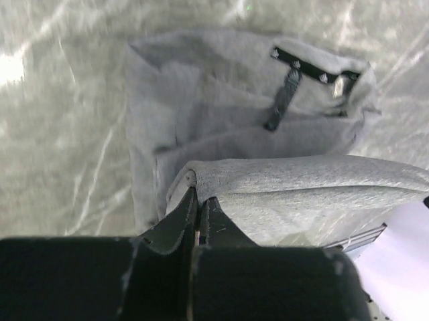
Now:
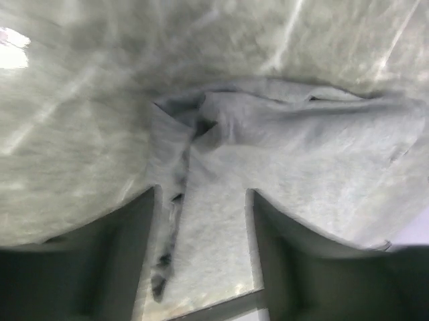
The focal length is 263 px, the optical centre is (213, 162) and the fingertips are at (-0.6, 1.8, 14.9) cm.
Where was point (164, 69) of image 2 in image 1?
[132, 11]
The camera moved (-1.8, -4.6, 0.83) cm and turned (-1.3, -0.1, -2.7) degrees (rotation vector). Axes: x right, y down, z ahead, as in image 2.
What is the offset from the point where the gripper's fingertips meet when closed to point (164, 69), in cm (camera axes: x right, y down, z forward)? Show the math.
In image 1: (132, 11)
Lens distortion: small
With the camera's turn undone = (132, 11) rotated by (1.3, 0.1, 2.7) degrees = (139, -1)
Shift in y = -1 − 69 = -70 px
Pixels from centre = -1 − 162 = -163 px
Depth = (focal length × move down − pixels from centre × move ahead) / shift = (263 × (-4.6) − (-163) × 0.83) / (-70) = (-1209.8 − (-135.29)) / (-70) = -1074.51 / (-70) = 15.4 cm
Right of the camera = (x − centre x) × depth / focal length = (164 − 213) × 15.4 / 263 = -2.9 cm
Down from the camera = (y − centre y) × depth / focal length = (69 − 162) × 15.4 / 263 = -5.4 cm
Offset = (right, down, depth) − fingertips = (-2.9, -5.4, 15.4) − (-0.6, 1.8, 14.9) = (-2.3, -7.2, 0.5) cm
Between the fingers? no
